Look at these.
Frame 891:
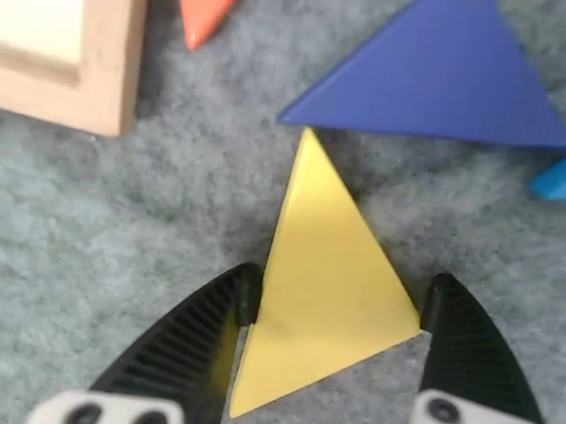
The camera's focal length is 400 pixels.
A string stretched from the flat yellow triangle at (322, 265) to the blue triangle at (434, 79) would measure 5.2cm.
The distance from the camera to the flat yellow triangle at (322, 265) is 10.7cm.
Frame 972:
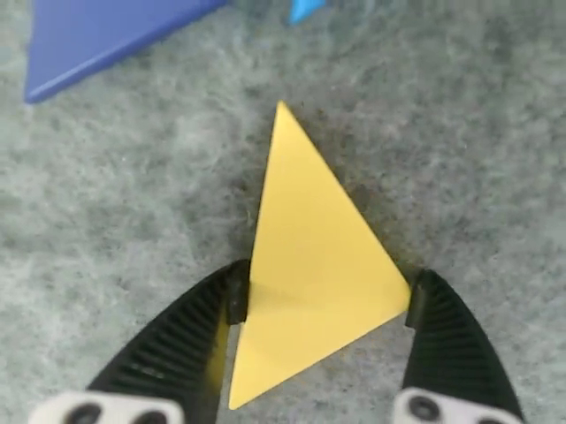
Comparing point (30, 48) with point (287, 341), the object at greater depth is point (287, 341).
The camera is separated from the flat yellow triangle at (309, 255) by 10.8cm.
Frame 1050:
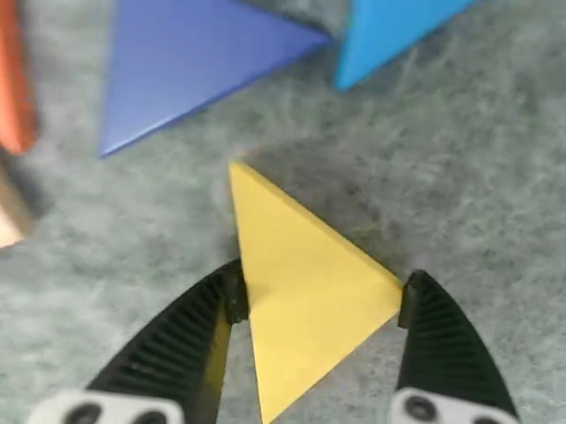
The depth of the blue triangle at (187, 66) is 9.7cm.
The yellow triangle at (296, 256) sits 11.0cm from the camera.
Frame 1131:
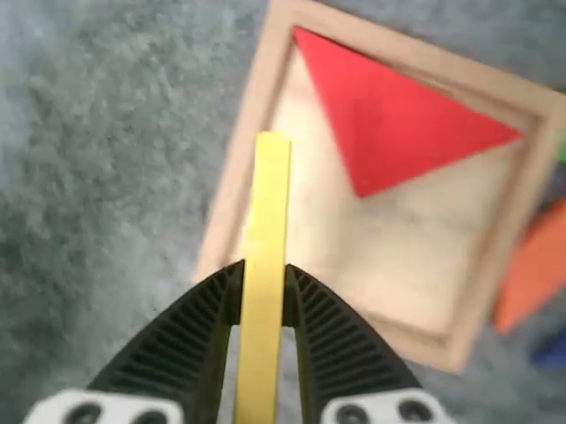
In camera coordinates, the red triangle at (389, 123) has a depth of 15.4cm.
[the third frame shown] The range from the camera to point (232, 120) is 10.8cm.
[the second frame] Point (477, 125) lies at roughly 10.0cm from the camera.
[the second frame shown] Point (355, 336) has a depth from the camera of 11.6cm.
